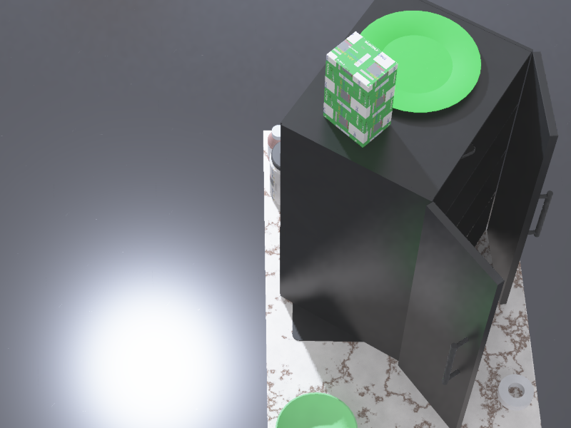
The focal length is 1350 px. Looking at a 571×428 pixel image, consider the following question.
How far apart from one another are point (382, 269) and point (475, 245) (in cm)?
43.7

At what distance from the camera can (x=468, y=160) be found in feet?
7.763

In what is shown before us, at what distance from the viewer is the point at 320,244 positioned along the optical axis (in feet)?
8.089

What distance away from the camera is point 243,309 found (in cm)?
361.7

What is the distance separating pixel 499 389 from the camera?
260.5 cm

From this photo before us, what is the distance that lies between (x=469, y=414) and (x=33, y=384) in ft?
4.429

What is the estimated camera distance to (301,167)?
7.518 ft

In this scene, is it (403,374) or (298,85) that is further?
(298,85)

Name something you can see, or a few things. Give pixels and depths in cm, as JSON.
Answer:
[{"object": "box", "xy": [359, 88], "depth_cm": 208.5}]

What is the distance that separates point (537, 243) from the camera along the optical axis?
12.238ft

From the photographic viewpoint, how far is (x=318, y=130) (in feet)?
7.276

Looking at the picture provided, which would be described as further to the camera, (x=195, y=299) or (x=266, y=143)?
(x=195, y=299)

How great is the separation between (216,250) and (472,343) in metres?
1.531

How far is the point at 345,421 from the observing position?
256.4 centimetres

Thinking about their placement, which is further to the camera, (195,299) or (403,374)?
(195,299)

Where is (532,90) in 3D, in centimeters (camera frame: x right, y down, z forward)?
(42.5, -21.2, 232.8)

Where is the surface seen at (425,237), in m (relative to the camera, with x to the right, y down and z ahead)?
(0.228, 0.038, 2.213)

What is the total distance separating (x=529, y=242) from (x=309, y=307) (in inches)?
47.94
